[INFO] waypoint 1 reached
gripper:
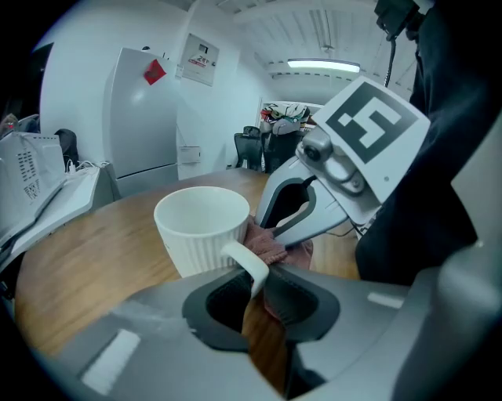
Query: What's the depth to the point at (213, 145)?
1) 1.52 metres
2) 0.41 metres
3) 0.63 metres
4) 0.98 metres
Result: 1
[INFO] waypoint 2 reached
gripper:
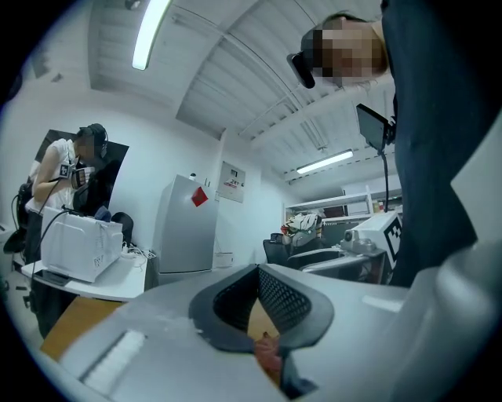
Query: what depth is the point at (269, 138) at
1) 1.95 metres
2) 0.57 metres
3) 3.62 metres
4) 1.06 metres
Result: 1
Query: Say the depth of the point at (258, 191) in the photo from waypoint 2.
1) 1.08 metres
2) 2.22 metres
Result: 2
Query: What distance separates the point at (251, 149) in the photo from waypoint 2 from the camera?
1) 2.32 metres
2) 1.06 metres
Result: 1
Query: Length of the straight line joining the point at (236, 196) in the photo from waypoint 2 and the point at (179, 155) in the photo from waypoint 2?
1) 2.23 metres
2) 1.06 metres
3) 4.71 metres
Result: 2
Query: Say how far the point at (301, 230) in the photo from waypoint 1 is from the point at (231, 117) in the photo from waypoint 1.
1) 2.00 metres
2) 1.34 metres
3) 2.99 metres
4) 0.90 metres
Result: 1
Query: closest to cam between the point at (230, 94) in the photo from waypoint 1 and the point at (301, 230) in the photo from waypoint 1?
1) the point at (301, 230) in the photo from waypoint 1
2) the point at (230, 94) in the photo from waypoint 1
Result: 1
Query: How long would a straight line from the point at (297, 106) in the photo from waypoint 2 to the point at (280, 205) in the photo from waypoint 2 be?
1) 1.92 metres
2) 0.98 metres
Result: 1
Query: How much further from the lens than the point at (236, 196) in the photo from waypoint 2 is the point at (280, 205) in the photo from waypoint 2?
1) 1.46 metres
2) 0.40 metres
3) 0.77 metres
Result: 3
